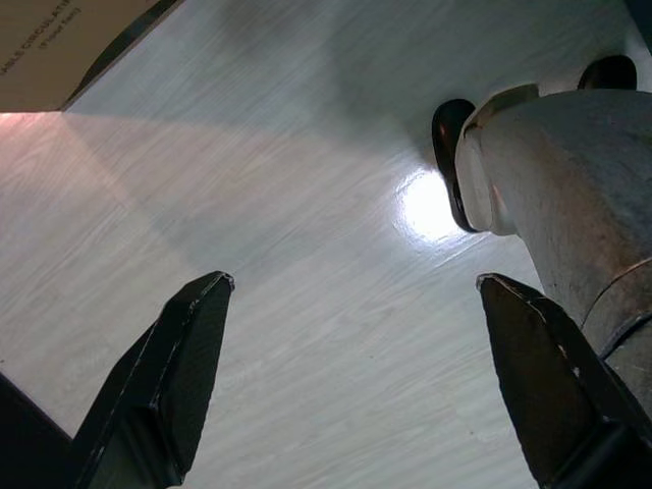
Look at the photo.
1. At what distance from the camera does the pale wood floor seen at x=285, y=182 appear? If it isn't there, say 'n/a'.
~613 millimetres.
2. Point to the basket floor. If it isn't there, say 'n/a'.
n/a
